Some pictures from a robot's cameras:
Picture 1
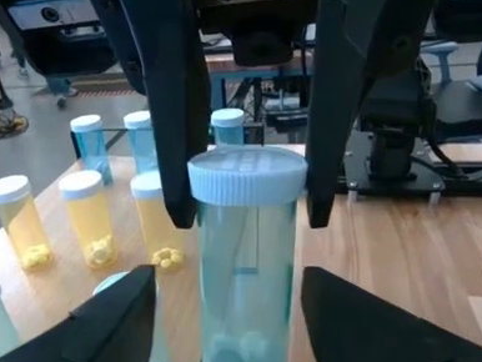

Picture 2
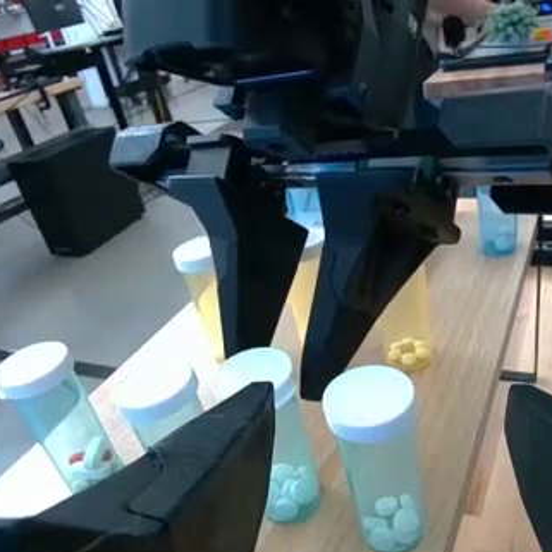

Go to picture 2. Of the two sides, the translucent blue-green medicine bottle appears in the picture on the right.
